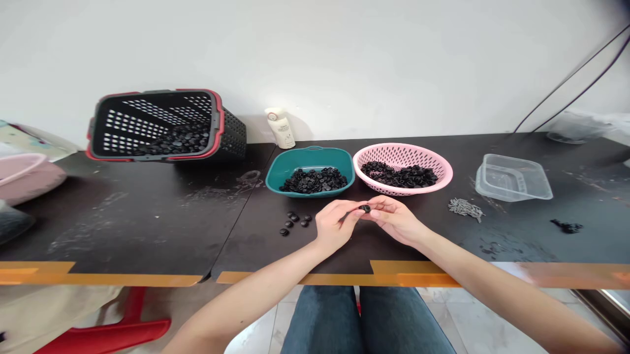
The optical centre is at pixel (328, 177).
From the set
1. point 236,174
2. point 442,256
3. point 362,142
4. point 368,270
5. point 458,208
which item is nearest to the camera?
point 442,256

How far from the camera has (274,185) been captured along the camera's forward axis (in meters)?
0.394

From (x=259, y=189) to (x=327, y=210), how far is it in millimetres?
280

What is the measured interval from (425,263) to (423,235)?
104 millimetres

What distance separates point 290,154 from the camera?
464 millimetres

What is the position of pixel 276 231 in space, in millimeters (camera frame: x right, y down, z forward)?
(-117, 162, 349)

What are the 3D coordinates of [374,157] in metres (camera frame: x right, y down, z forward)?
(0.147, -0.083, 0.495)

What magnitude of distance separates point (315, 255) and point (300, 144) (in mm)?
543

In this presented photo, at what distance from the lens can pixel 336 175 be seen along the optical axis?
0.447 m

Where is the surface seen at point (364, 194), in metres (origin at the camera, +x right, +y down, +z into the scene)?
(0.119, 0.078, 0.516)

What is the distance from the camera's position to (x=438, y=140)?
571 millimetres

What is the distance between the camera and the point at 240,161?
571 mm

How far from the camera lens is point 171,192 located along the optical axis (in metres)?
0.478

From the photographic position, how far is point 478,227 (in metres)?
0.339

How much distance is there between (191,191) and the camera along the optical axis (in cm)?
47.5

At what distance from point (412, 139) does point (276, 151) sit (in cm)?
52.3

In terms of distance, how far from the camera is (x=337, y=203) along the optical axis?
0.259m

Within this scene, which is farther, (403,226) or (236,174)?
(236,174)

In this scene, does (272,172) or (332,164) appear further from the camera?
(332,164)

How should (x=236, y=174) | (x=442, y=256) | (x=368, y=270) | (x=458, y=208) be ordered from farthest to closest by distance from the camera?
(x=236, y=174) > (x=458, y=208) > (x=368, y=270) > (x=442, y=256)

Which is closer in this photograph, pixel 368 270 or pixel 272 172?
pixel 368 270

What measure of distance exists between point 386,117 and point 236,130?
0.533 metres

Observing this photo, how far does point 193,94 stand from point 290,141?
0.303 meters
